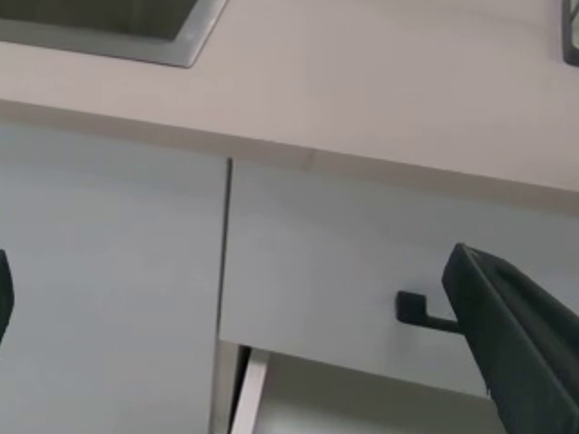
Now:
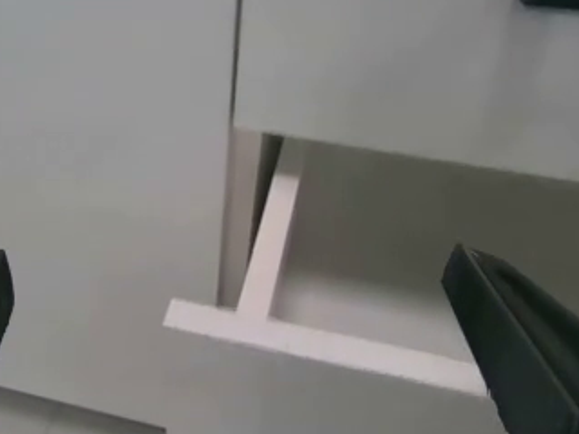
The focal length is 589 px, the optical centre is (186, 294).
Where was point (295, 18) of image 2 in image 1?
[258, 300]
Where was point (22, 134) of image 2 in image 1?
[68, 328]
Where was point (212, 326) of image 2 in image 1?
out of view
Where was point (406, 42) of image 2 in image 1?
[328, 318]
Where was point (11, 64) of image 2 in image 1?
[64, 296]
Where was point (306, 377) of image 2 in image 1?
out of view
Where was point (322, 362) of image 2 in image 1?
out of view
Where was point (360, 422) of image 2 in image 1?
out of view
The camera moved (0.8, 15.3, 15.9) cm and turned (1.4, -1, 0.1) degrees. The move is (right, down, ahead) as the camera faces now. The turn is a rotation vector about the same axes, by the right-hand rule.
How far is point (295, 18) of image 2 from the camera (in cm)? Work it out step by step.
Same point in image 1: (258, 300)
Lens distortion: small
Without the rotation = (258, 300) rotated by (-1.4, 1, -0.1) degrees = (269, 314)
Disparity in y = 314 - 18 = 296 px
Pixels from centre = 314 - 294 = 20 px
Depth = (focal length × move down - pixels from centre × move ahead) / disparity = (589 × 15.3 - 20 × 15.9) / 296 = (9011.7 - 318) / 296 = 8693.7 / 296 = 29.4 cm
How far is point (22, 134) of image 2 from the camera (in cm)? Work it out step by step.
Same point in image 1: (68, 328)
Lens distortion: small
Without the rotation = (68, 328) rotated by (-1.4, 1, -0.1) degrees = (79, 343)
Disparity in y = 343 - 134 = 209 px
Pixels from centre = 343 - 294 = 49 px
Depth = (focal length × move down - pixels from centre × move ahead) / disparity = (589 × 15.3 - 49 × 15.9) / 209 = (9011.7 - 779.1) / 209 = 8232.6 / 209 = 39.4 cm
